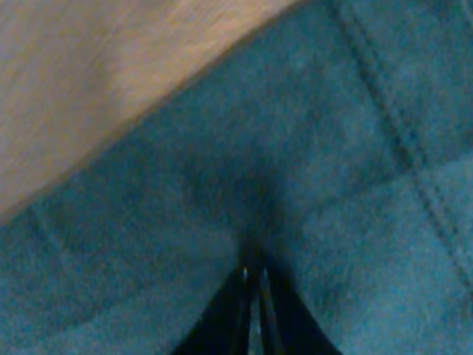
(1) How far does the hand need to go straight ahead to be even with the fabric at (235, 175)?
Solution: Looks like 1.2 cm.
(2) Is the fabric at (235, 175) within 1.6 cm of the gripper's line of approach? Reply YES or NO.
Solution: NO
